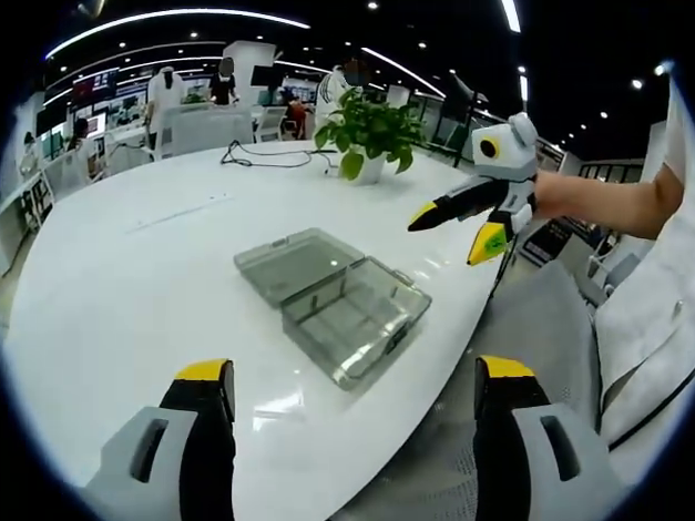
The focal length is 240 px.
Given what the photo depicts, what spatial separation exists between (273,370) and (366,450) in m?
0.128

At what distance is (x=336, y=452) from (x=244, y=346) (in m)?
0.152

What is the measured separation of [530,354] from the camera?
19.5 centimetres

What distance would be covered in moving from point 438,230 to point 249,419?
57.5cm

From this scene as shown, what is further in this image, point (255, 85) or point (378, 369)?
point (255, 85)

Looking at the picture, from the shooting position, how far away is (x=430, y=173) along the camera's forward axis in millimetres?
1154

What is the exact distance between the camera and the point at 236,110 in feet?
3.050

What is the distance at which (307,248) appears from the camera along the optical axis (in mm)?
365

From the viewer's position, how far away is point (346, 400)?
0.691ft

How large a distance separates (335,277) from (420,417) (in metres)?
0.202

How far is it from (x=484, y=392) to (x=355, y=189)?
0.672 metres

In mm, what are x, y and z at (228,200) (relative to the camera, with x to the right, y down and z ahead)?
(-284, -144, 495)

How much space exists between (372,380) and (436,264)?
28.6 centimetres

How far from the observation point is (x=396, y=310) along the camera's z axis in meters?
0.323

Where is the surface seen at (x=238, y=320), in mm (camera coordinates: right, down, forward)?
(-134, 75, 260)

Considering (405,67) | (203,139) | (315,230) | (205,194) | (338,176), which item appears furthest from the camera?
(405,67)

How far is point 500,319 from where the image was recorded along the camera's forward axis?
302 millimetres

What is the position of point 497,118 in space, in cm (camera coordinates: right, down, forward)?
(311.8, -298.6, 346.1)

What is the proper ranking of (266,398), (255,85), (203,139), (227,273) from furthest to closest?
1. (255,85)
2. (203,139)
3. (227,273)
4. (266,398)

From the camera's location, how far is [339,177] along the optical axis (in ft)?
2.455

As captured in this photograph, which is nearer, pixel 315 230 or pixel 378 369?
pixel 378 369

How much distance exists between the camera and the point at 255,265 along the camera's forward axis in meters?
0.308
